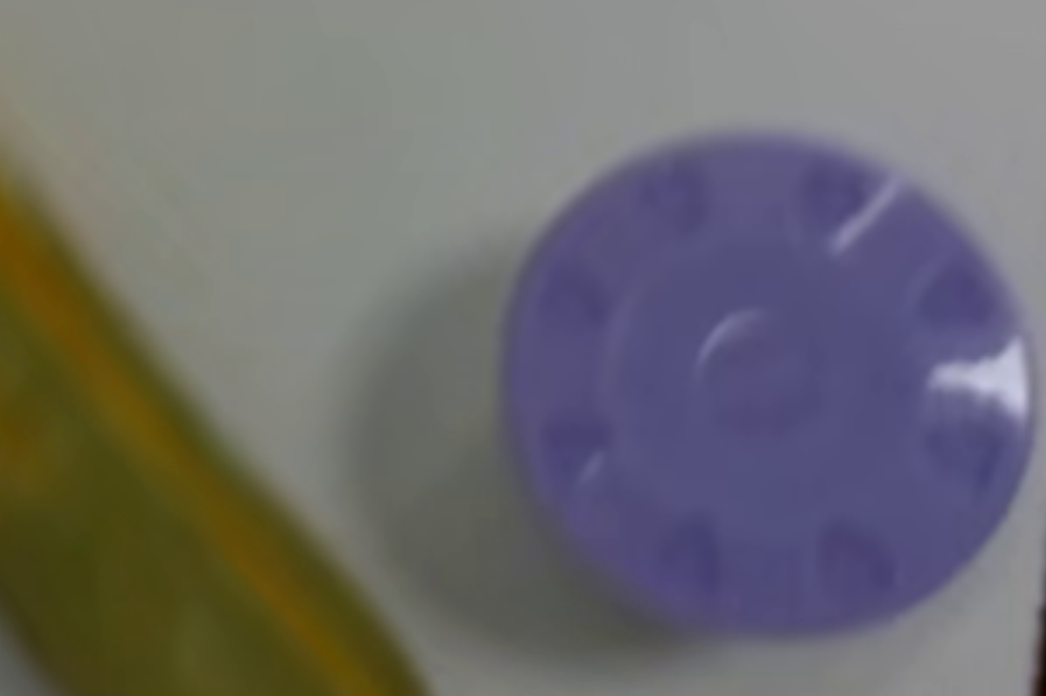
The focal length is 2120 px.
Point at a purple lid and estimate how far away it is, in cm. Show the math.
Pixel: (764, 354)
Edge pixels: (505, 384), (1030, 384)
Size in the image = 1030 − 505 = 525 px
Actual size ≈ 6.8 cm
Depth = focal length × actual size ÷ size in the image = 2120 × 6.8 ÷ 525 = 27.5 cm
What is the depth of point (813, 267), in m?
0.286
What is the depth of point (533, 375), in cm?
29.2
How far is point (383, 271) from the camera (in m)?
0.367
